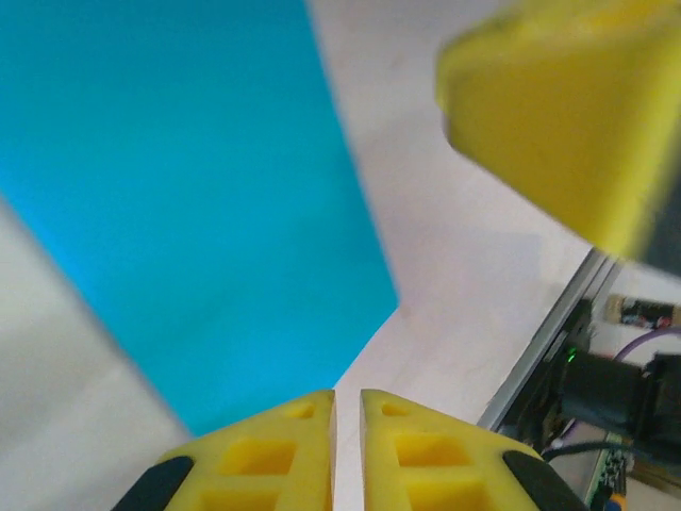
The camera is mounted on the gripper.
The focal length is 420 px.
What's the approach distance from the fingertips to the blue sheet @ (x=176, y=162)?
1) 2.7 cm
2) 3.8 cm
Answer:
2) 3.8 cm
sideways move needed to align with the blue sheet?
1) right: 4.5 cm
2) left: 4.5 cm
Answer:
2) left: 4.5 cm
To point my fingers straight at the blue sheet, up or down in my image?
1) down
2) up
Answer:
2) up
